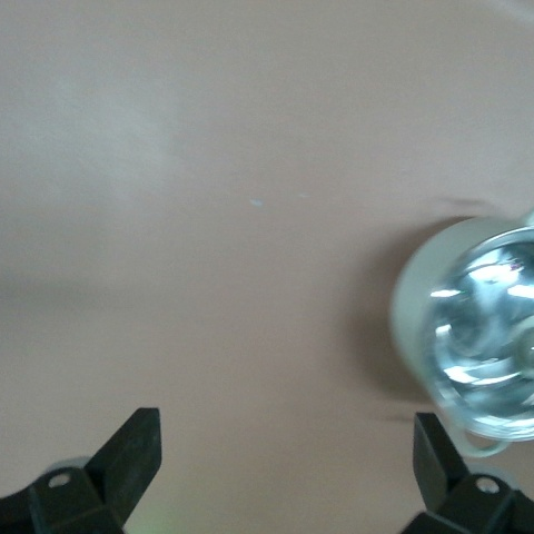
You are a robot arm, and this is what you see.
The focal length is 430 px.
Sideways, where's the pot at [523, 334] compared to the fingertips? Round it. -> right by 0.22 meters
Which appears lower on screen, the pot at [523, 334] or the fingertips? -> the fingertips
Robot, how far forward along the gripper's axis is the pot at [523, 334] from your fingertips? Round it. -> 0.26 meters
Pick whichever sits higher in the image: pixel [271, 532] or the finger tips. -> the finger tips
